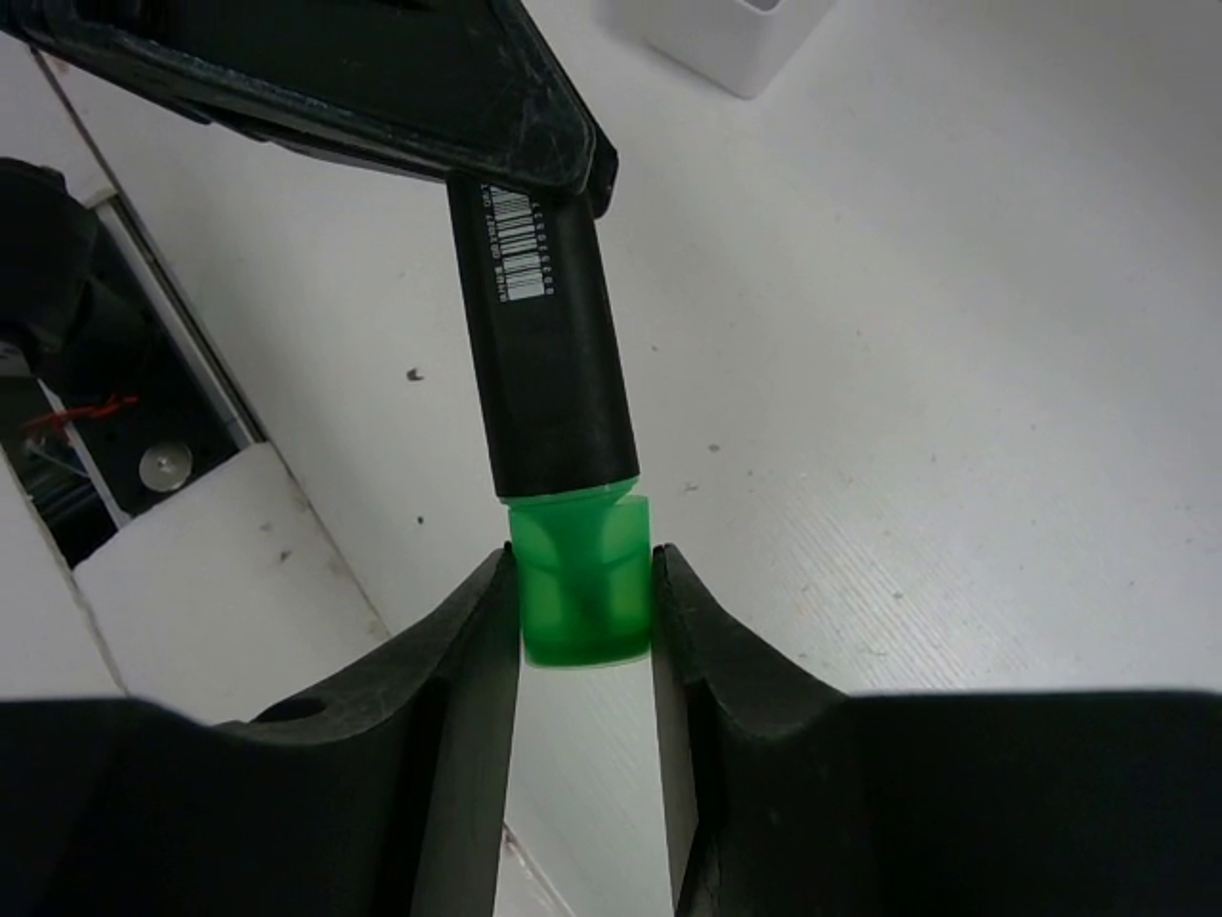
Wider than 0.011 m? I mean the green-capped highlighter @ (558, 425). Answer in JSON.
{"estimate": true}

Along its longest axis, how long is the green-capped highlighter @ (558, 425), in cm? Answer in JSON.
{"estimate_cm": 8}

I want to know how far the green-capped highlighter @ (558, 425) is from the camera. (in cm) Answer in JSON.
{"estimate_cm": 13}

